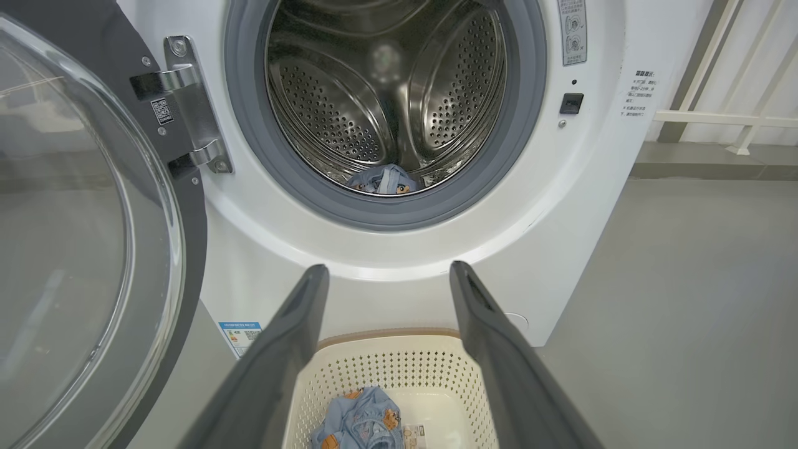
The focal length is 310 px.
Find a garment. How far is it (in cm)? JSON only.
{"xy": [361, 426], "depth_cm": 41.2}
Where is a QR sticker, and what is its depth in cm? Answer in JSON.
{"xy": [164, 117], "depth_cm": 25.1}
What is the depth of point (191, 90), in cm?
27.8
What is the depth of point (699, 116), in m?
1.16
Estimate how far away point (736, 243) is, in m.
0.80
